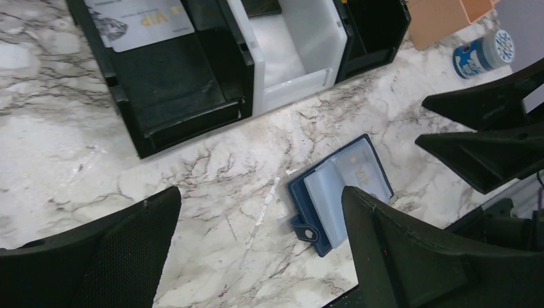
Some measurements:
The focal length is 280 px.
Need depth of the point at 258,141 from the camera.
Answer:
roughly 334 mm
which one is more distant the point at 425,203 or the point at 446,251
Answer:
the point at 425,203
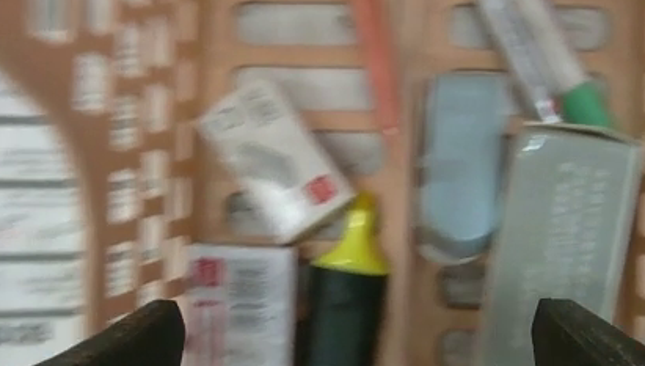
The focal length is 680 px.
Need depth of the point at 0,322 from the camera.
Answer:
roughly 276 mm
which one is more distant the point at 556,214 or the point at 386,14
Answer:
the point at 386,14
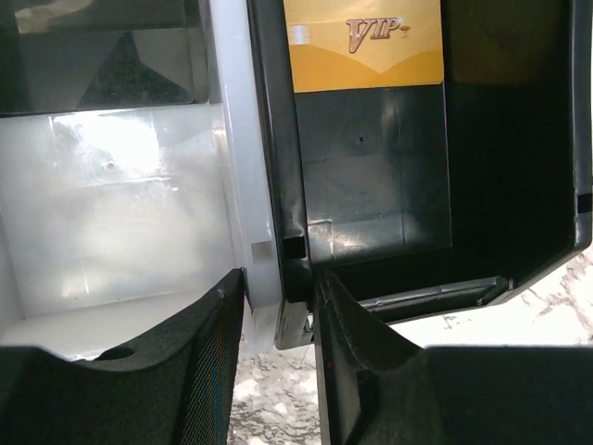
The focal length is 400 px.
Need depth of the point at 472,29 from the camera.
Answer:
roughly 185 mm
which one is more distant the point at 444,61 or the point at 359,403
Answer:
the point at 444,61
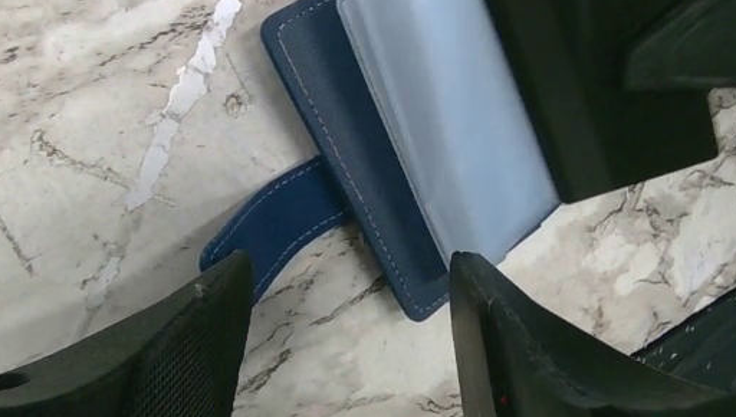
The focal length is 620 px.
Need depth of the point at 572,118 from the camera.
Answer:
roughly 197 mm
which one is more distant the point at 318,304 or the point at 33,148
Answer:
the point at 318,304
